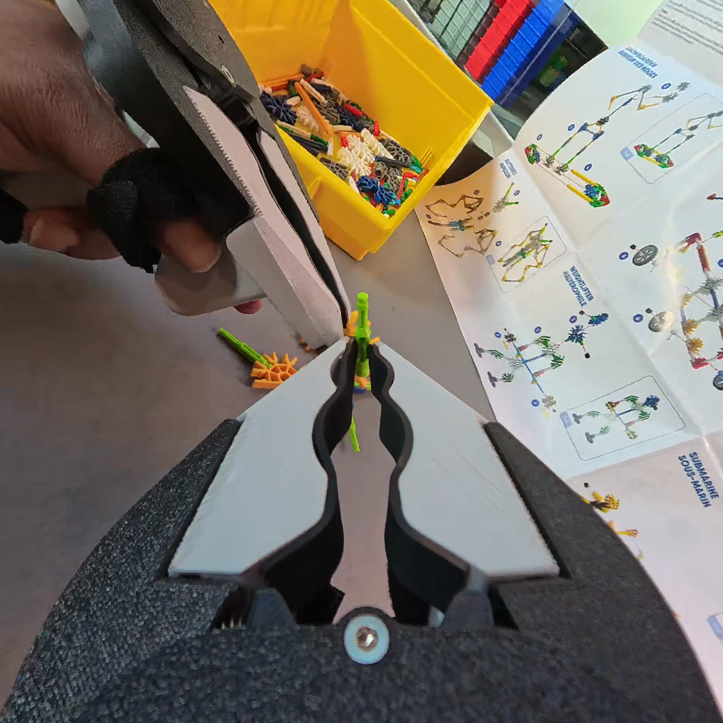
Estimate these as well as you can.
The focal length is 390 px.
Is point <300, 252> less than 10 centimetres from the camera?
No.
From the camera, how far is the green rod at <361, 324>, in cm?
Approximately 15.1 centimetres.
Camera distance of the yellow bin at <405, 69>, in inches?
Approximately 18.8 inches.
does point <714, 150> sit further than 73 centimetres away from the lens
No.
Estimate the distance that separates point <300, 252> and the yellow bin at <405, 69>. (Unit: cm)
Approximately 45.2 centimetres.
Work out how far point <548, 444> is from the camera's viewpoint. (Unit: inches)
Approximately 12.9 inches.
